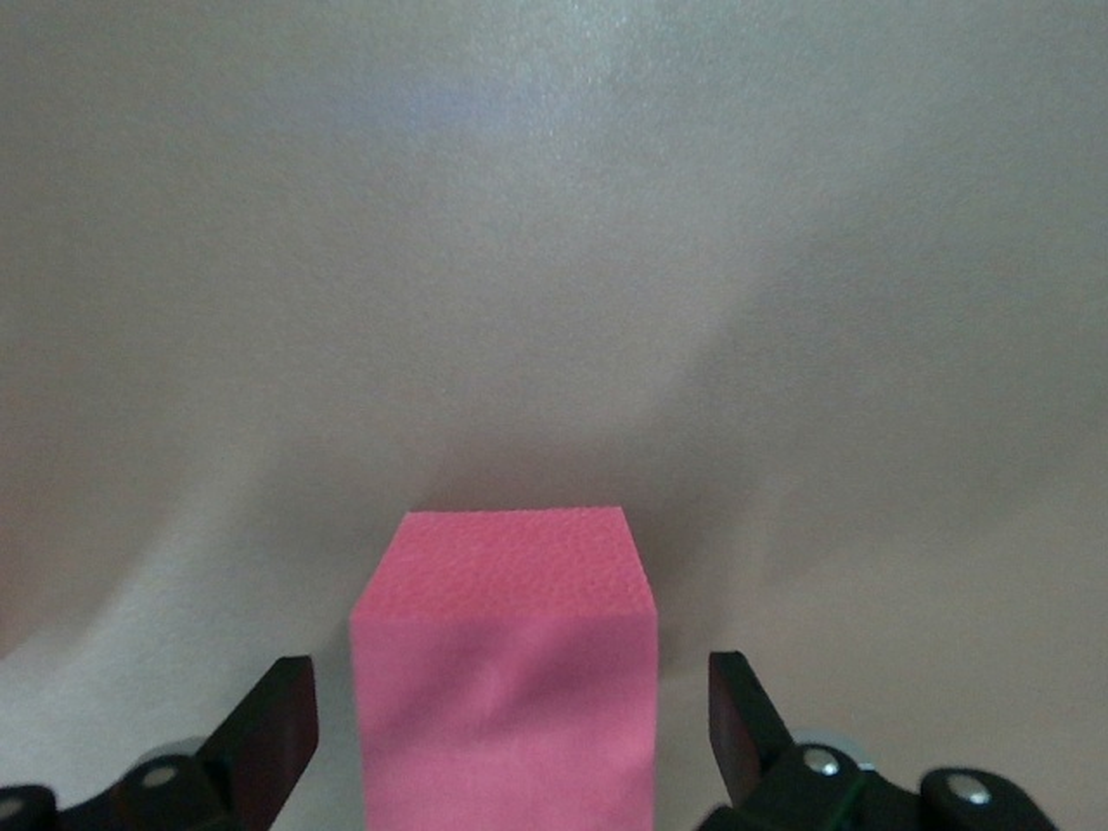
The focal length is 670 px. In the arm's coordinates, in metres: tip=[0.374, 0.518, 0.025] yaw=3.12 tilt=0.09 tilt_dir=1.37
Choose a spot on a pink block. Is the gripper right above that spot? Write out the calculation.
Pink block: at (506, 624)
Going straight down, the gripper lands at: (513, 661)
Offset right in the picture ≈ 0.001 m
Offset up in the picture ≈ 0.029 m
Picture right, in the arm's axes = (cos(yaw), sin(yaw)) = (cos(3.12), sin(3.12)) = (-1.000, 0.022)
Picture up, in the arm's axes = (-sin(yaw), cos(yaw)) = (-0.022, -1.000)
Move = offset right * picture right + offset up * picture up = 0.001 * (-1.000, 0.022) + 0.029 * (-0.022, -1.000) = (-0.002, -0.029) m
Target = tip + move = (0.374, 0.518) + (-0.002, -0.029) = (0.372, 0.489) m
Distance to move = sqrt((-0.002)^2 + (-0.029)^2) = 0.029 m
Lined up (within 0.02 m)? 0.029 >= 0.02, so no
